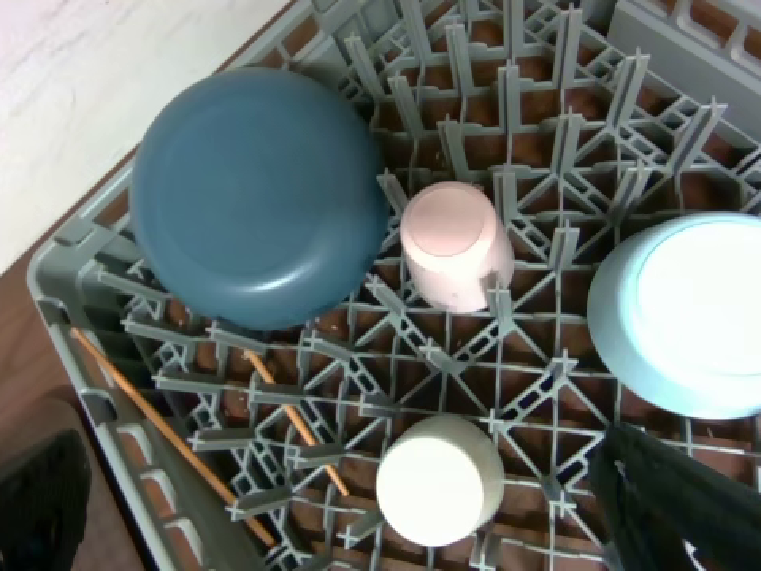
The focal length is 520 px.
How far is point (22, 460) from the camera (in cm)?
7.7
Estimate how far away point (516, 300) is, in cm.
37.3
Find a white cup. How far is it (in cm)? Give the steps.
Pixel: (441, 467)
Endpoints: (398, 440), (482, 524)
Size in pixels = √((482 - 398)² + (524 - 440)²) = 119 px
True size ≈ 6.0 cm
Distance = focal length · true size / size in pixels = 520 · 6.0 / 119 = 26.2 cm
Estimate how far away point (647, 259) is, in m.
0.271
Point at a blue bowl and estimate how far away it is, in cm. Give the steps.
Pixel: (259, 203)
Endpoints: (259, 68), (259, 329)
Size in pixels = 329 - 68 = 261 px
True size ≈ 18.3 cm
Distance = focal length · true size / size in pixels = 520 · 18.3 / 261 = 36.5 cm
